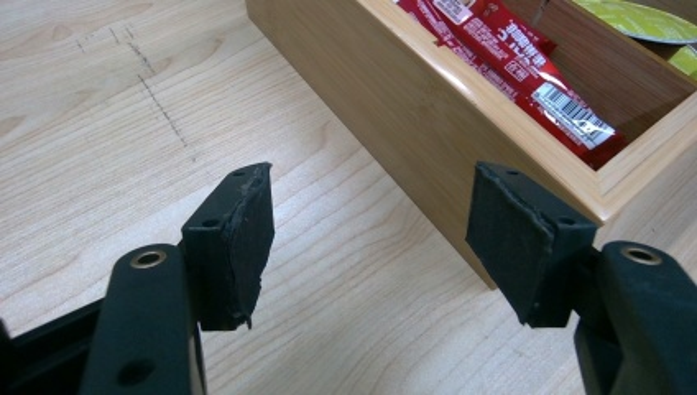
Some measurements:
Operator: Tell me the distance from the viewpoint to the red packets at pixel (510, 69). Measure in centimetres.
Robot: 15.1 cm from the camera.
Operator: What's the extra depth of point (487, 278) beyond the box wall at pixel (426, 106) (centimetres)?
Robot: by 2.4 cm
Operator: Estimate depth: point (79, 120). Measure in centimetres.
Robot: Close to 19.0 cm.
